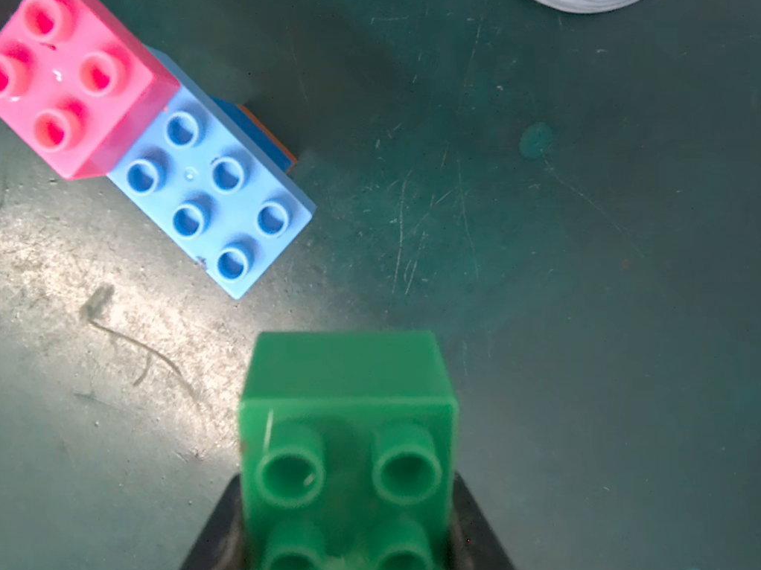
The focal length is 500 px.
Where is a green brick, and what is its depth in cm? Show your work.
Pixel: (348, 409)
Edge pixels: (243, 503), (450, 503)
Size in pixels = 450 − 243 = 207 px
Actual size ≈ 2.9 cm
Depth = focal length × actual size ÷ size in pixels = 500 × 2.9 ÷ 207 = 7.0 cm
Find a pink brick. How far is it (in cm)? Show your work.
Pixel: (75, 84)
Edge pixels: (18, 134), (123, 25)
Size in pixels = √((123 − 18)² + (134 − 25)²) = 151 px
Actual size ≈ 3.5 cm
Depth = focal length × actual size ÷ size in pixels = 500 × 3.5 ÷ 151 = 11.6 cm
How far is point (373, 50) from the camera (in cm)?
21.3
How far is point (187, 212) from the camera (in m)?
0.139
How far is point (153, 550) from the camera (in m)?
0.241
